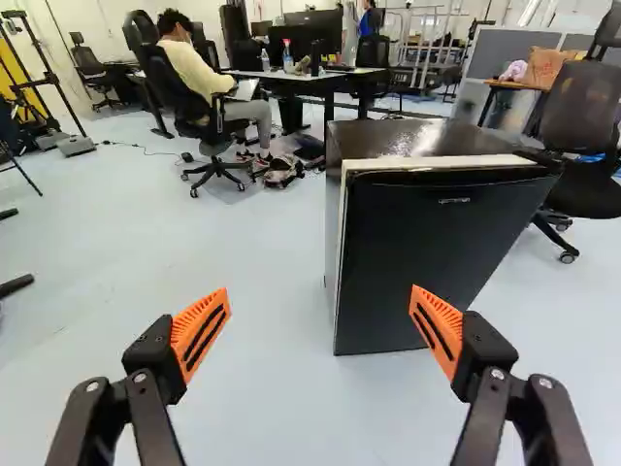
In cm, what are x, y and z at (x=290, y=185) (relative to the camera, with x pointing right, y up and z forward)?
(-26.9, 51.3, 211.3)

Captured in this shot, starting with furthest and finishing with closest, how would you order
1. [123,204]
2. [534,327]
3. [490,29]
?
[490,29] → [123,204] → [534,327]

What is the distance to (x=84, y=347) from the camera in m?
0.980

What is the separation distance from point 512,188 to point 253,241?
133.1 cm

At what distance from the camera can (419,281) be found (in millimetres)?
677

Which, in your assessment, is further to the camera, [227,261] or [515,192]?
[227,261]

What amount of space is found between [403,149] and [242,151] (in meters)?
2.331

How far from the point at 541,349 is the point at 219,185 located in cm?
240.6

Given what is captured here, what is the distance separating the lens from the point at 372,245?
22.54 inches

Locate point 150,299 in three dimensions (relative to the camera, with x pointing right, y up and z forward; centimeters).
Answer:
(-86.2, -29.2, 117.1)

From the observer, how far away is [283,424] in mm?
782

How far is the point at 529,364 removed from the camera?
0.931m

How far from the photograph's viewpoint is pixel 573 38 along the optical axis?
2.232 metres

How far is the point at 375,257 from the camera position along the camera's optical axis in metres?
0.600

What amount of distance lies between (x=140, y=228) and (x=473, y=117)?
156.10 inches

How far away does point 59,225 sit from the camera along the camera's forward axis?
5.497 feet

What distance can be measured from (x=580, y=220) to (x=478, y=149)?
1.974m

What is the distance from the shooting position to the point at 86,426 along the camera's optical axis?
0.083 meters

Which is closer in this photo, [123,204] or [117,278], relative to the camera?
[117,278]

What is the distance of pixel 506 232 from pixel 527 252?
3.930 feet

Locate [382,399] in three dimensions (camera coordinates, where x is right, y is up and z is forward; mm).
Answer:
(229, -575, 841)

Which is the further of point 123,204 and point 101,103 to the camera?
point 101,103

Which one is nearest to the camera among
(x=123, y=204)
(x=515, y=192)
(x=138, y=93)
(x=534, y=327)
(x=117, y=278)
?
(x=515, y=192)
